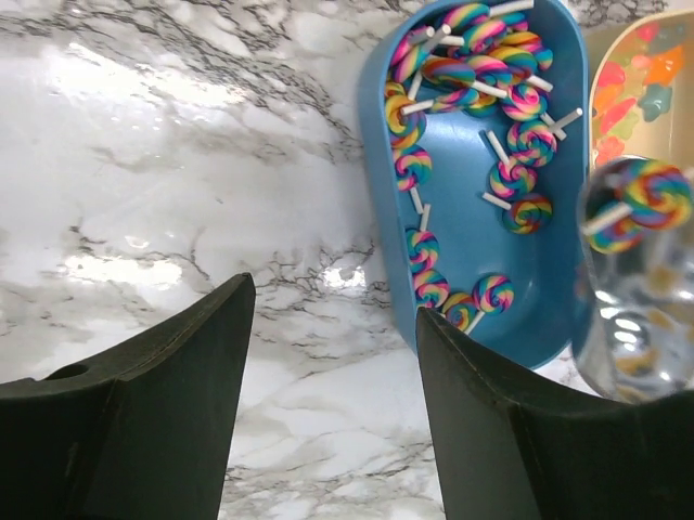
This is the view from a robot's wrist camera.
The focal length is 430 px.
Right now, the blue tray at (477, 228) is 132mm from the gripper tips.
